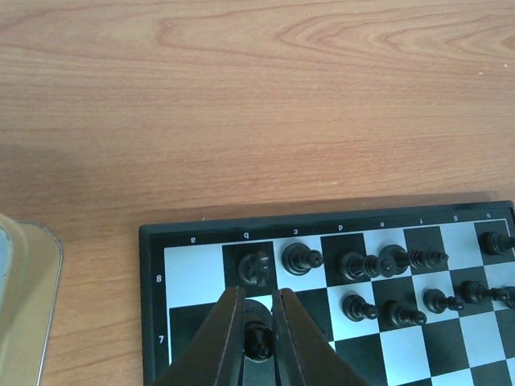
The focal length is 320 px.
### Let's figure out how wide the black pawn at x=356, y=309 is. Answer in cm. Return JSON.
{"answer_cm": 1.5}

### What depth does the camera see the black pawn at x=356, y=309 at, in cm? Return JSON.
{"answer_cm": 18.8}

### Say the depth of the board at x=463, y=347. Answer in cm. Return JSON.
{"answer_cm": 20.8}

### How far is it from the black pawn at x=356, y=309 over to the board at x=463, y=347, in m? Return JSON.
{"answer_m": 0.088}

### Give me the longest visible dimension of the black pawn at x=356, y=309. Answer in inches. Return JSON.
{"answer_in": 0.8}

